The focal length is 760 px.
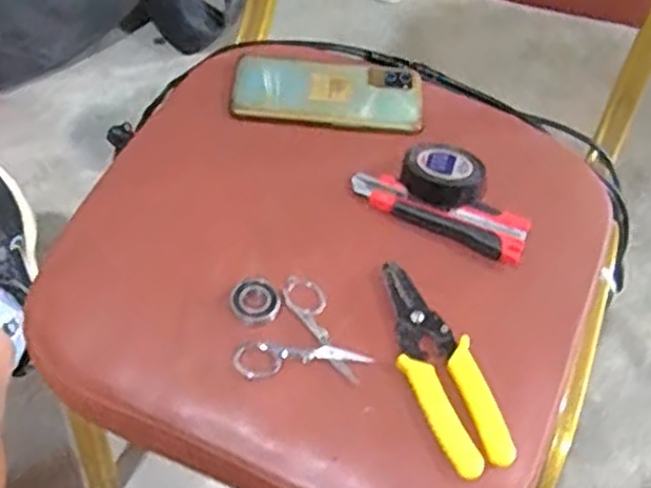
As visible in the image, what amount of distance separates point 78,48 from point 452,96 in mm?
970

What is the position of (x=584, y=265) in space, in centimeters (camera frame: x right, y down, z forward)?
(19.5, 1.6, 56.9)

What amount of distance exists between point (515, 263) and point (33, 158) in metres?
0.82

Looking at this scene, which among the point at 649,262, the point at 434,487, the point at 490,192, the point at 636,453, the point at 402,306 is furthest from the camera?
the point at 649,262

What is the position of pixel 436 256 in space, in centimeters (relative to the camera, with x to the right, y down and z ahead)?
(8.3, 0.9, 56.8)

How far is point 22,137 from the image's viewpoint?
1.15 metres

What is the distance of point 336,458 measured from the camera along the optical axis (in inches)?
19.07

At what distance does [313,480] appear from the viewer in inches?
18.95

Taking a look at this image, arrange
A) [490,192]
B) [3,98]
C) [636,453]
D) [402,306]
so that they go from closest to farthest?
[402,306]
[490,192]
[636,453]
[3,98]

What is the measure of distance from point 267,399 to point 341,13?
106.4cm

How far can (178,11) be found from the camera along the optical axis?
1.35 m

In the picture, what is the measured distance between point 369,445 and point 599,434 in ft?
1.88

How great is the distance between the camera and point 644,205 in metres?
1.13

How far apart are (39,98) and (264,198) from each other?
79.9cm

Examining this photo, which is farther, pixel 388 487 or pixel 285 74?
pixel 285 74

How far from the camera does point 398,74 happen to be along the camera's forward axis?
0.67 m

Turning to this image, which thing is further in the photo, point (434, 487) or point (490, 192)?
point (490, 192)

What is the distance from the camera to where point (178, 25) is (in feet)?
4.47

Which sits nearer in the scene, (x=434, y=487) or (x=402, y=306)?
(x=434, y=487)

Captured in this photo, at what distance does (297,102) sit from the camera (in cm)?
64.8

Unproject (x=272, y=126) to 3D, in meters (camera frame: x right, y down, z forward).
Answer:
(-0.044, -0.097, 0.636)

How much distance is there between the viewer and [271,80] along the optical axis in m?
0.66

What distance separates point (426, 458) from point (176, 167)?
297 mm
